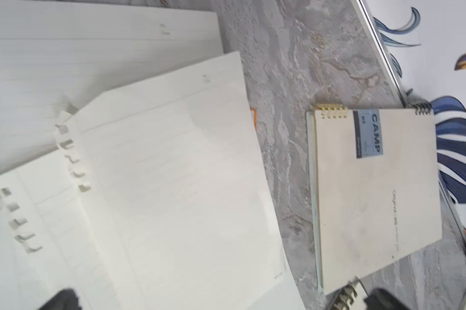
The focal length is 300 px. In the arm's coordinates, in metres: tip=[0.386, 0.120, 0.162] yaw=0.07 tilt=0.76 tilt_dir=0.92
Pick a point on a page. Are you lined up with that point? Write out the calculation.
Page: pixel (179, 203)
Where the gripper would land if lowered straight down: (119, 226)
Gap right in the picture ≈ 0.045 m
Gap up in the picture ≈ 0.013 m
Picture right, in the arm's axes = (cos(yaw), sin(yaw)) = (cos(0.07), sin(0.07)) = (0.998, 0.070)
Picture up, in the arm's axes = (-sin(yaw), cos(yaw)) = (-0.070, 0.998)
Move = gap right × picture right + gap up × picture up = 0.045 × (0.998, 0.070) + 0.013 × (-0.070, 0.998) = (0.044, 0.016) m
Goal = tip + move = (0.386, 0.120) + (0.044, 0.016) = (0.430, 0.136) m
Distance to move = √(0.044² + 0.016²) = 0.047 m
Lined up (within 0.02 m)? 0.047 ≥ 0.02, so no
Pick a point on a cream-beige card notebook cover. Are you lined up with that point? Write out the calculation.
Cream-beige card notebook cover: pixel (373, 152)
Where the gripper would land if lowered straight down: (119, 226)
Gap right in the picture ≈ 0.307 m
Gap up in the picture ≈ 0.055 m
Picture right, in the arm's axes = (cos(yaw), sin(yaw)) = (cos(0.07), sin(0.07)) = (0.998, 0.070)
Picture up, in the arm's axes = (-sin(yaw), cos(yaw)) = (-0.070, 0.998)
Move = gap right × picture right + gap up × picture up = 0.307 × (0.998, 0.070) + 0.055 × (-0.070, 0.998) = (0.303, 0.076) m
Goal = tip + move = (0.386, 0.120) + (0.303, 0.076) = (0.689, 0.196) m
Distance to move = √(0.303² + 0.076²) = 0.312 m
Lined up (within 0.02 m)? 0.312 ≥ 0.02, so no
